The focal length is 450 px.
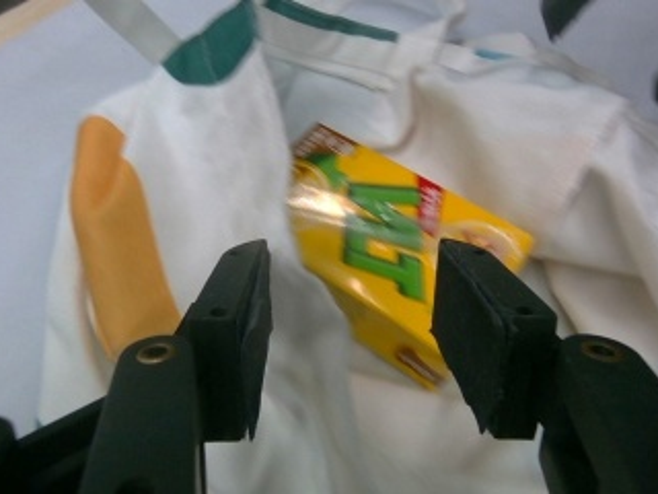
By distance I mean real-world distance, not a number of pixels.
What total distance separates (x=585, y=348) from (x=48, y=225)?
0.245 m

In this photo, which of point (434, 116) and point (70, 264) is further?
point (434, 116)

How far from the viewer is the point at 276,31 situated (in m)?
0.246

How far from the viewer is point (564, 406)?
0.224ft

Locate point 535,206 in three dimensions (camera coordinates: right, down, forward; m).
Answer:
(0.087, -0.017, 0.192)

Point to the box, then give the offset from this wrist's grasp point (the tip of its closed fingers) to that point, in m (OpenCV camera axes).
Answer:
(389, 256), offset (0.018, -0.004, 0.057)

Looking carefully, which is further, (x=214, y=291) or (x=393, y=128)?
(x=393, y=128)

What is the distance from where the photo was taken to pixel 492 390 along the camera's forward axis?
76 millimetres

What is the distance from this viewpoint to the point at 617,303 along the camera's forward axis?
0.189 metres

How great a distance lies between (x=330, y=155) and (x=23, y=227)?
0.165 meters

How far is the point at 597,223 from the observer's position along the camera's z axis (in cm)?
18.9

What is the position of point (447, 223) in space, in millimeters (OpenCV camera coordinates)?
(47, -9, 180)

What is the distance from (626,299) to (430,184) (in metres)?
0.094

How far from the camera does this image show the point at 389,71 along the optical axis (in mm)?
246

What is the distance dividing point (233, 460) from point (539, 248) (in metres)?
0.152

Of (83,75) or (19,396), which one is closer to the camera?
(19,396)

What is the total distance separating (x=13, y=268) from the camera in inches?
8.38

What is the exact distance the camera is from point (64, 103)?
0.273 metres
